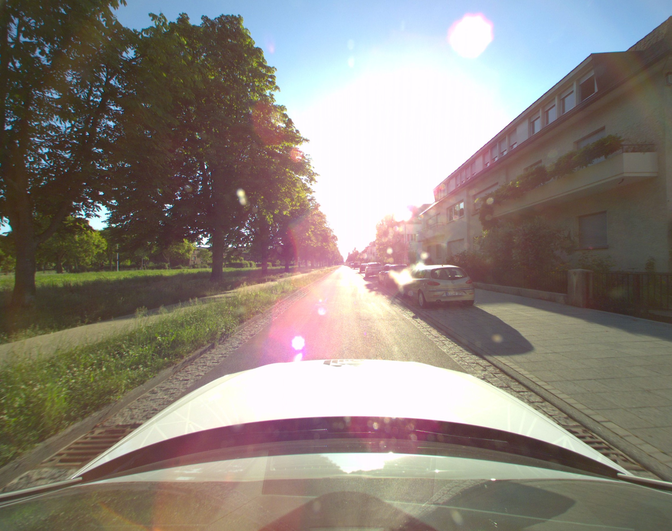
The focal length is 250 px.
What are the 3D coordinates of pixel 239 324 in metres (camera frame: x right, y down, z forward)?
(-2.48, 1.46, 6.14)

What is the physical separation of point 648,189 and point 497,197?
5.91m

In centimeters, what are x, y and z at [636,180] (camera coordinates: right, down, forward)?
(974, -272, 829)

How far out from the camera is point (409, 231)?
132ft

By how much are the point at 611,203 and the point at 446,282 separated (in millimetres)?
7420

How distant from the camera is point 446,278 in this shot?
755 cm

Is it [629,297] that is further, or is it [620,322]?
[629,297]

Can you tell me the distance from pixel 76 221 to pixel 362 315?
1113 cm

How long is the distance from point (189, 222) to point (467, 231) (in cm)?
1837

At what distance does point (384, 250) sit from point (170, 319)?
36289 millimetres

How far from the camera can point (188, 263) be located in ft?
246

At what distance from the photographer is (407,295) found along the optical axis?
440 inches

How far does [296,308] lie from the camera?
8.61 m

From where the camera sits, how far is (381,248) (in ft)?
133

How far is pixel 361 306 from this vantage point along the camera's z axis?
8.87 meters

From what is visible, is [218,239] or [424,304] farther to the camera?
[218,239]

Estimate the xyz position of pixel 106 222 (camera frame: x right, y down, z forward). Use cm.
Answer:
(-1320, -231, 1415)

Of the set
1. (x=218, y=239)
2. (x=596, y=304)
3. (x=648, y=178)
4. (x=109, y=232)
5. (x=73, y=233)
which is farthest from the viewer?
(x=218, y=239)

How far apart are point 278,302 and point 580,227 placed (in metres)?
12.8

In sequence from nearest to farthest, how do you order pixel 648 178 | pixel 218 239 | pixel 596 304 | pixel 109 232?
pixel 596 304
pixel 648 178
pixel 109 232
pixel 218 239

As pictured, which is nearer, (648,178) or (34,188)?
(34,188)

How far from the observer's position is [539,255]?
9.96 meters

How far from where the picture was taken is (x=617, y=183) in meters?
8.62
